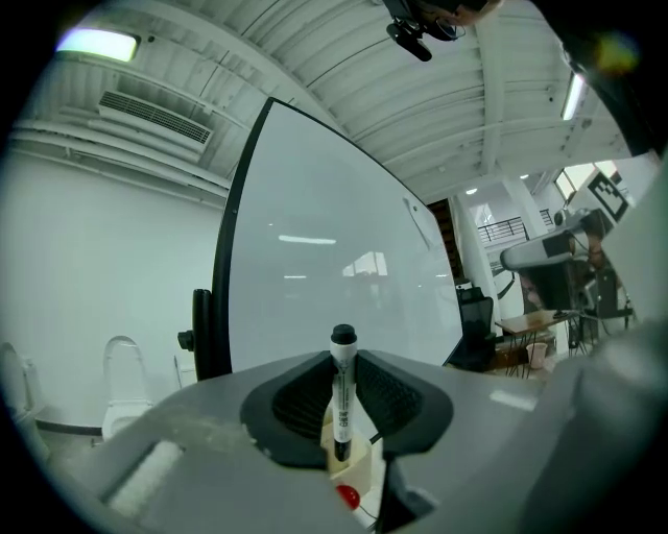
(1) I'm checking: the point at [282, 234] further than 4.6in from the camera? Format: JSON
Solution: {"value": true}
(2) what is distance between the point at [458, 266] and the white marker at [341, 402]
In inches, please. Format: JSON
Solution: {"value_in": 124.5}
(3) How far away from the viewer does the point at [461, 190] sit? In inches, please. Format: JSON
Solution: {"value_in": 72.8}
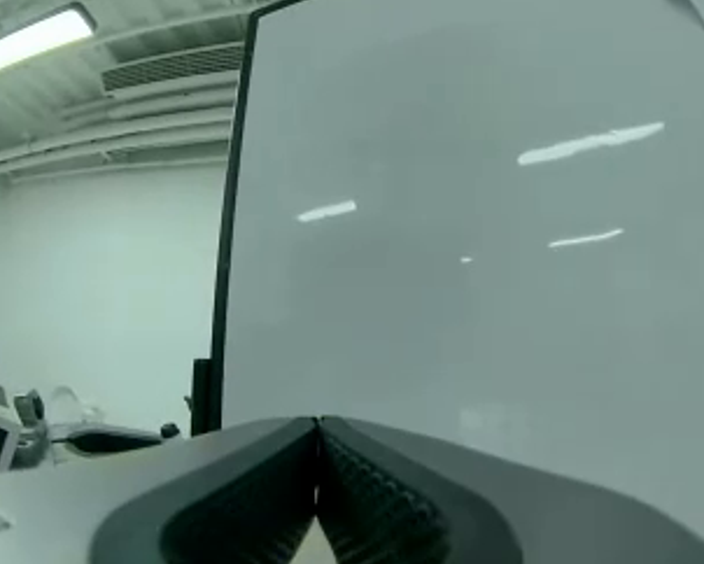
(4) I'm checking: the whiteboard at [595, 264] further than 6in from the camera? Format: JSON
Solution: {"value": true}
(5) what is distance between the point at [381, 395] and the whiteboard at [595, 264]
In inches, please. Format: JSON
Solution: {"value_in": 9.1}
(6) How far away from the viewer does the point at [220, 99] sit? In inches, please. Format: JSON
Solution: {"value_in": 73.6}
